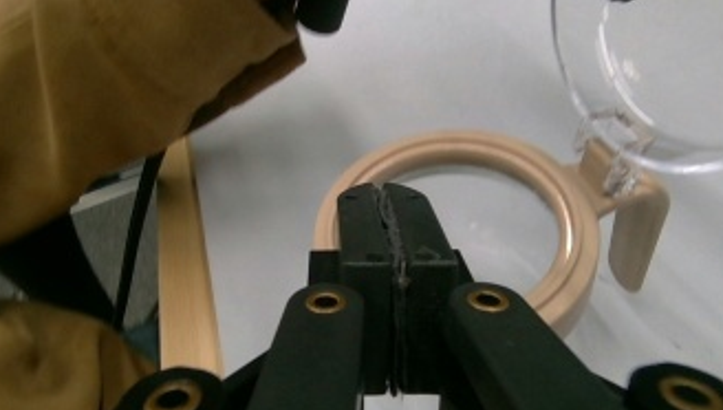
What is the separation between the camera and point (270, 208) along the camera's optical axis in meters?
0.282

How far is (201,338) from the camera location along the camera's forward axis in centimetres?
23.6

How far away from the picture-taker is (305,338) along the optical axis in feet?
0.205

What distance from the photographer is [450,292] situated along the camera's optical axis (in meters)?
0.076

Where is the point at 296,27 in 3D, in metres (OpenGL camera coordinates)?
(-0.031, 0.083, -0.220)

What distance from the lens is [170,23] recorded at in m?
0.190

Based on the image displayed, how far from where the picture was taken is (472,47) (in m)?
0.349

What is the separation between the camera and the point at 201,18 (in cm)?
19.2

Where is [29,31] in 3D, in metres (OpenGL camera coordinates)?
(-0.145, 0.075, -0.198)

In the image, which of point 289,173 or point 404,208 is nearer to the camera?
point 404,208

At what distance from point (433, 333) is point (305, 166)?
231 mm

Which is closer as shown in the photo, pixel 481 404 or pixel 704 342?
pixel 481 404

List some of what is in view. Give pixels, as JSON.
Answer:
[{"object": "tan collar", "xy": [490, 162]}]

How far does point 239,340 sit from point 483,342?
0.190 metres

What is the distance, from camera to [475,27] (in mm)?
366

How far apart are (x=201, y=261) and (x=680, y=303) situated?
23.1cm

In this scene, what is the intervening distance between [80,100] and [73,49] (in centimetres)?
2.4

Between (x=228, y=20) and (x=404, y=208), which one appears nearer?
(x=404, y=208)
